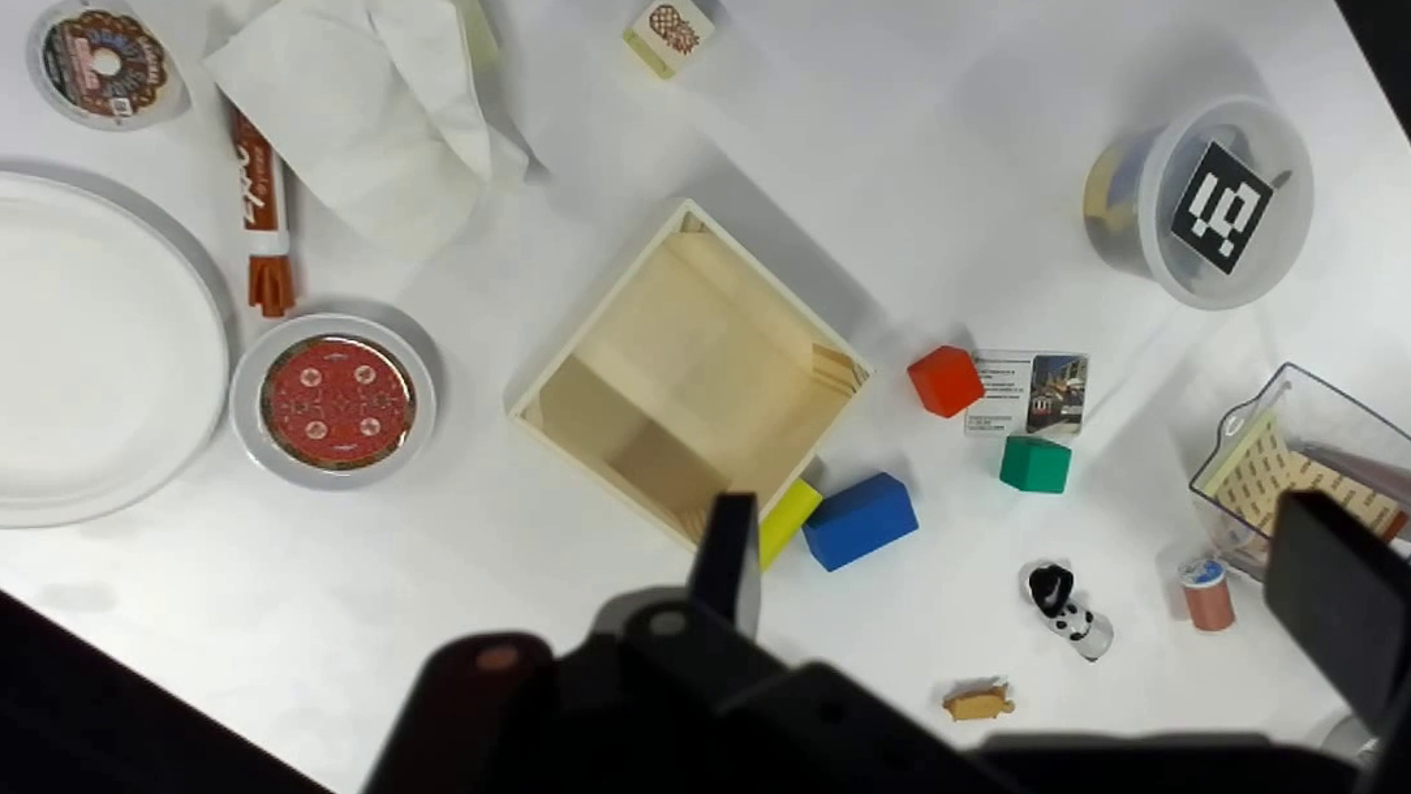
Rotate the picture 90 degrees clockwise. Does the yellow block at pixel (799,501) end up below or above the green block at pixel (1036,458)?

Above

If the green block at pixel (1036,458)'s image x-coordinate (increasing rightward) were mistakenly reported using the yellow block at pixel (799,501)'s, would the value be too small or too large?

Too small

